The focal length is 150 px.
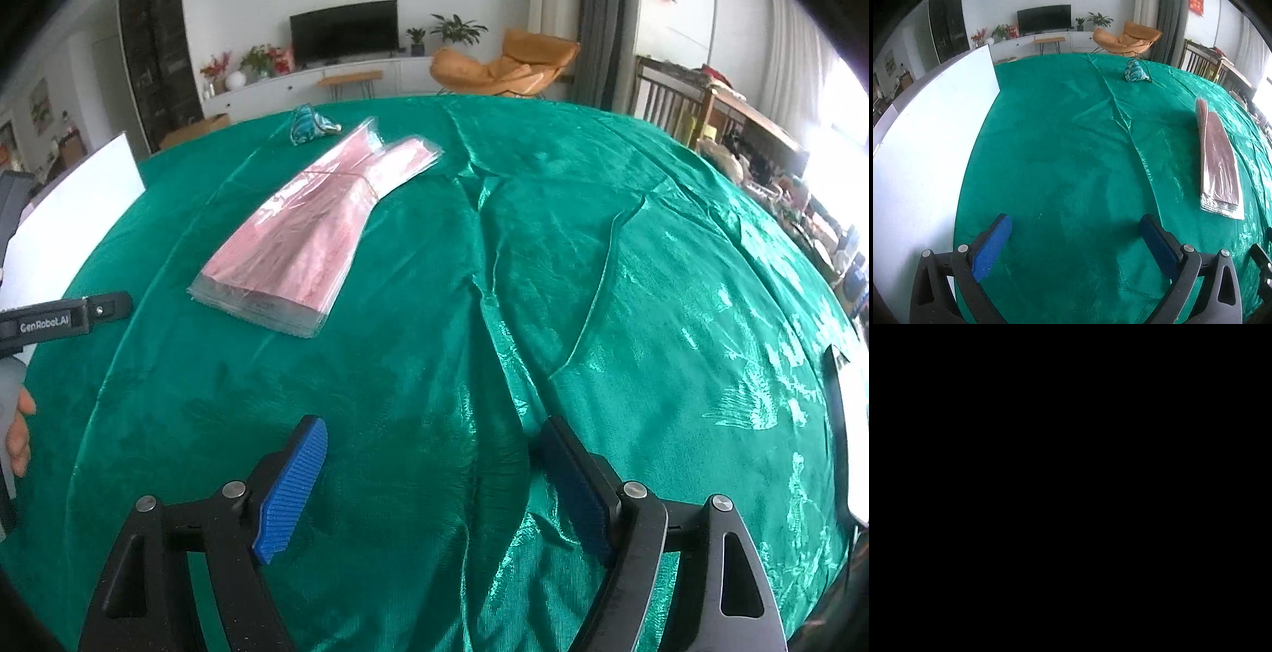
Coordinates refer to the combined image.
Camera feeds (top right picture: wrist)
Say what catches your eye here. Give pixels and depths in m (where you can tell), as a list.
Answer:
- white board [930, 139]
- small teal patterned pouch [1134, 71]: 0.234 m

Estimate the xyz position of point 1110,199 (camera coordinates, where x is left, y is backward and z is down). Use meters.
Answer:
(-0.030, -0.124, 0.024)

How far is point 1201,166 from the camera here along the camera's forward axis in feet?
0.425

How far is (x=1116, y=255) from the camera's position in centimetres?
9.9

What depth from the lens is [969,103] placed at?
5.67 inches

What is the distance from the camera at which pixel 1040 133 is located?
16.7 centimetres

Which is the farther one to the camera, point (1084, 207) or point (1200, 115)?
point (1200, 115)

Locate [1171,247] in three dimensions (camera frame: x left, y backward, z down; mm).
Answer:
(-53, -63, 42)

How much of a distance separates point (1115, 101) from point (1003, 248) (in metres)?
0.225

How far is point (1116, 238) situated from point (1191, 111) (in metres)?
0.265

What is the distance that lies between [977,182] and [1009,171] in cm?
3.6

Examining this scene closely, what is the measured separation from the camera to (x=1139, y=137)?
163 millimetres

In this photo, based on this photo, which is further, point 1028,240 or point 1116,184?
point 1116,184

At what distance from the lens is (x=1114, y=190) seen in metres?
0.128

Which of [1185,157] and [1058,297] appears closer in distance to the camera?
[1058,297]

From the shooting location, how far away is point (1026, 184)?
0.132 meters

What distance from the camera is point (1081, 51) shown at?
6.400 ft

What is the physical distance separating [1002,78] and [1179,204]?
0.386 meters
